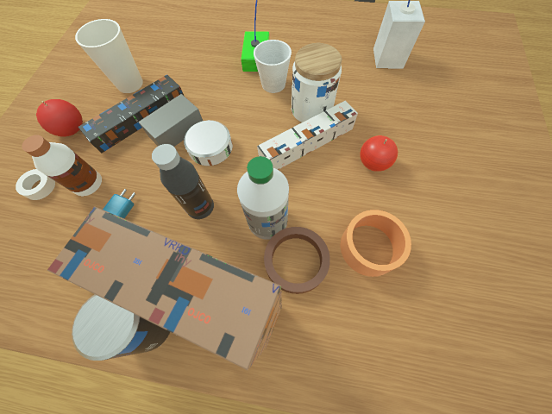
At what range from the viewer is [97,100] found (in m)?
0.581

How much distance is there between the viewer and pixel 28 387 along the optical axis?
34.84 inches

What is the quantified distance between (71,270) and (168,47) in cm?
62.6

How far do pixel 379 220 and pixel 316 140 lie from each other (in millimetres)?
180

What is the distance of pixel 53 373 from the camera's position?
35.45 inches

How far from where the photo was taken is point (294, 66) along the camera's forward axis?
1.518 feet

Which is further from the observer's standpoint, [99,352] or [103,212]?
[99,352]

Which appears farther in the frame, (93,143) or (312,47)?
(93,143)

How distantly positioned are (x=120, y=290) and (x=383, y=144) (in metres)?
0.419

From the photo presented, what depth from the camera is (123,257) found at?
0.208 meters

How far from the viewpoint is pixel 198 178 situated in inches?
15.23

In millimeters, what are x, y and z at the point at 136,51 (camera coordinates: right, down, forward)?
(-334, -374, 644)

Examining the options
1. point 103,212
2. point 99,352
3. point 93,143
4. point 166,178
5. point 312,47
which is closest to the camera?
point 103,212

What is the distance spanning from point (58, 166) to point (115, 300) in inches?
13.16

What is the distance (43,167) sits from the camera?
0.407m

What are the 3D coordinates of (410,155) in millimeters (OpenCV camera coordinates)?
(252, -97, 504)

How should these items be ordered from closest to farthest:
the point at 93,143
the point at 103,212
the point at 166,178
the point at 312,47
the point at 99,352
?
1. the point at 103,212
2. the point at 99,352
3. the point at 166,178
4. the point at 312,47
5. the point at 93,143

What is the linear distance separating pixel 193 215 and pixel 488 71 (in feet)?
2.278

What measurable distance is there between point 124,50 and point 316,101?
383 mm

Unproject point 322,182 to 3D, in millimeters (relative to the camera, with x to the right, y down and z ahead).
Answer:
(84, -45, 486)

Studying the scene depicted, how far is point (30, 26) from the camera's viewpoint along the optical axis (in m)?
1.672

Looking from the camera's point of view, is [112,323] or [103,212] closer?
[103,212]

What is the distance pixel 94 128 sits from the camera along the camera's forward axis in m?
0.502
